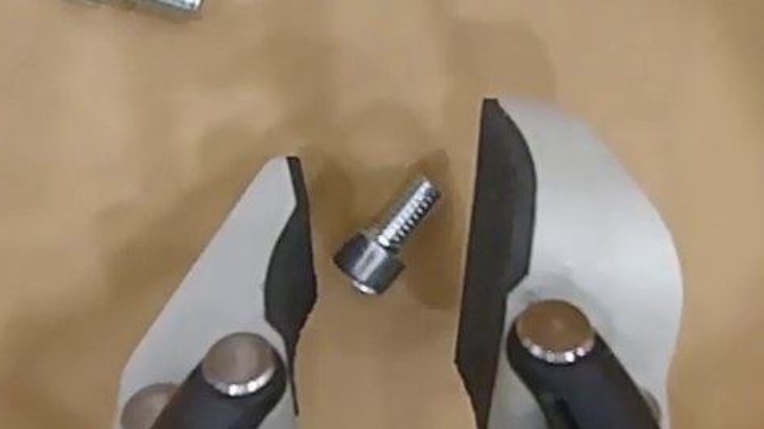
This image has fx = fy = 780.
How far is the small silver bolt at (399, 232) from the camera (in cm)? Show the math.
Actual size ≈ 2.2 cm
Edges: (349, 281), (439, 195)
Apparent size = sqrt((439 - 349)^2 + (281 - 195)^2) = 124 px
Depth = focal length * actual size / apparent size = 780 * 2.2 / 124 = 13.8 cm
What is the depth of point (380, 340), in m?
0.15
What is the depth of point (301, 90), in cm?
13.4
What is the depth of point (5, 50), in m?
0.12
